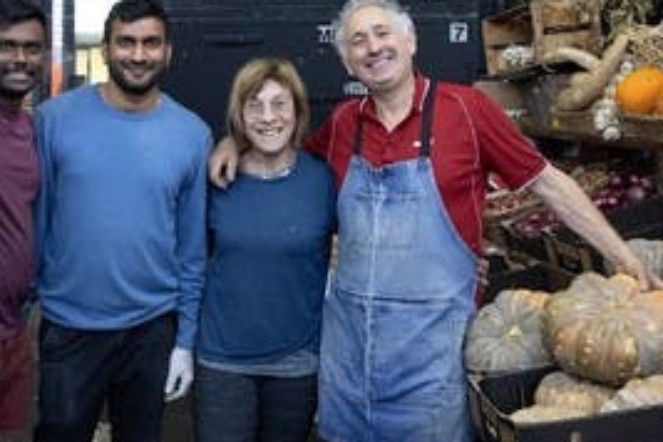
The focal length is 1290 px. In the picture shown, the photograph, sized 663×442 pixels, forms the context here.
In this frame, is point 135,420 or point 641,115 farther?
point 641,115

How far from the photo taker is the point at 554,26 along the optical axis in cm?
525

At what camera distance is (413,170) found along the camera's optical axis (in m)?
3.23

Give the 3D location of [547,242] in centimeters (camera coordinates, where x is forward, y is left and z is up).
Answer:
(452, -76, -7)

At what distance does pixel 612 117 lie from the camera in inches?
184

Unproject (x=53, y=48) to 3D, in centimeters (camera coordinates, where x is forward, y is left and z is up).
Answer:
(1013, 217, 135)

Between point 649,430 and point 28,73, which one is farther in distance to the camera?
point 28,73

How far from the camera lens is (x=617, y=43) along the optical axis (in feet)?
15.6

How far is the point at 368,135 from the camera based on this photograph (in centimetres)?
337

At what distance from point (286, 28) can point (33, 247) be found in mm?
3128

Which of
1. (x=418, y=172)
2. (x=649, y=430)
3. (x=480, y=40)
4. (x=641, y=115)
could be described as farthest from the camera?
(x=480, y=40)

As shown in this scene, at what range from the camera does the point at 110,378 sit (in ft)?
12.2

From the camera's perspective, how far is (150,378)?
3739 mm

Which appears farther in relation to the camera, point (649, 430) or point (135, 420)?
point (135, 420)

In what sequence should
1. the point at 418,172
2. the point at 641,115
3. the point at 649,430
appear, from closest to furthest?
the point at 649,430 → the point at 418,172 → the point at 641,115

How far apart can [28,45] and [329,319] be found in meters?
1.13

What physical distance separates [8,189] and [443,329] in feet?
4.08

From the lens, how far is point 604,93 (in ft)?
15.9

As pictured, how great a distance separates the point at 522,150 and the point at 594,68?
66.5 inches

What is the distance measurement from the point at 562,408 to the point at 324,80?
3.80 m

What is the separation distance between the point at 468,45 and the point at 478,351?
303 centimetres

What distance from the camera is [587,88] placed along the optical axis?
4.85m

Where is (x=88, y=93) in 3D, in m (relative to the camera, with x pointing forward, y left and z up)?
(3.71, 0.70, 0.37)
